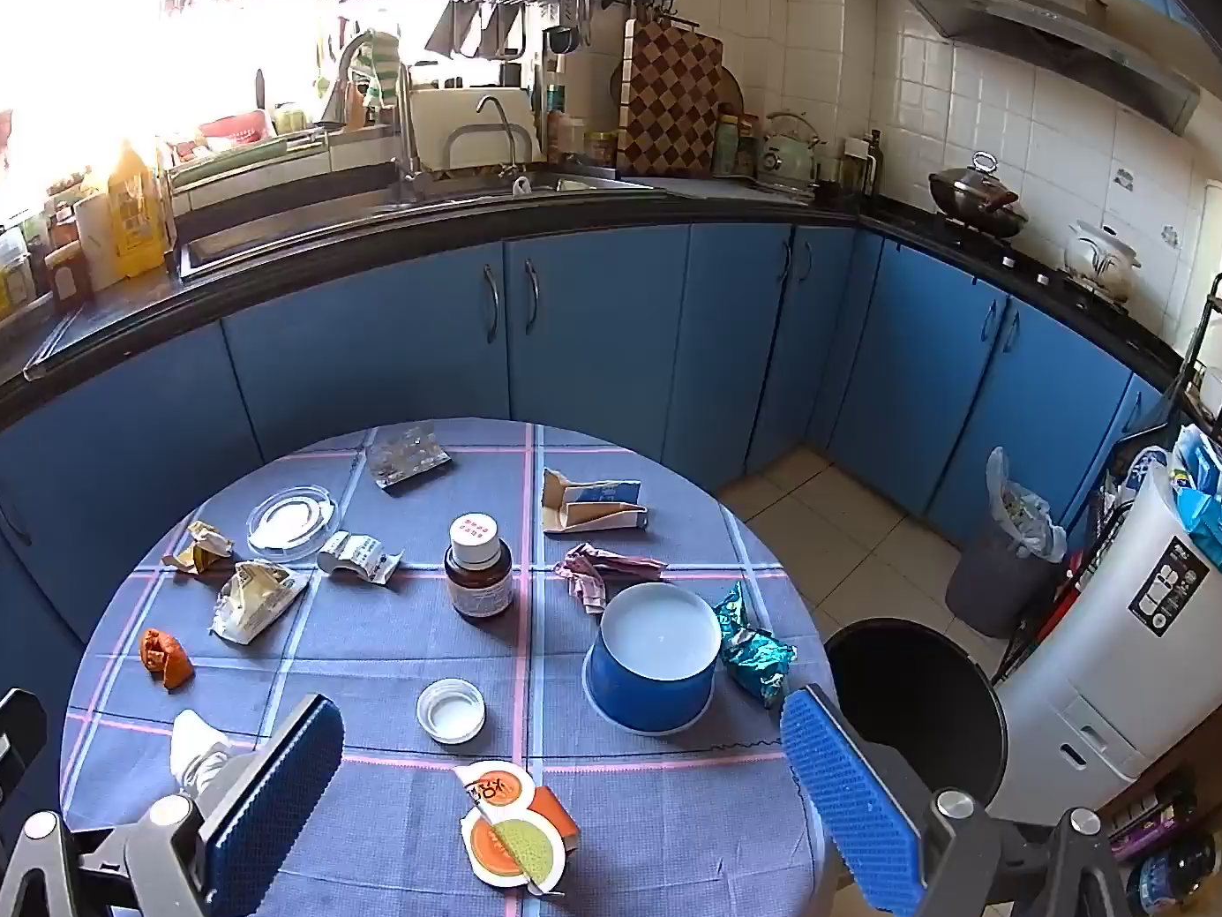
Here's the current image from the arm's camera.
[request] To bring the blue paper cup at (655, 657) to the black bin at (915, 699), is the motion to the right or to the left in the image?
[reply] Right
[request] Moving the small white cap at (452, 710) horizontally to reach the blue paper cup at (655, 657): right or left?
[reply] Right
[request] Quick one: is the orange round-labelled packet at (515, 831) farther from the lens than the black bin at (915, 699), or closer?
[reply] Closer
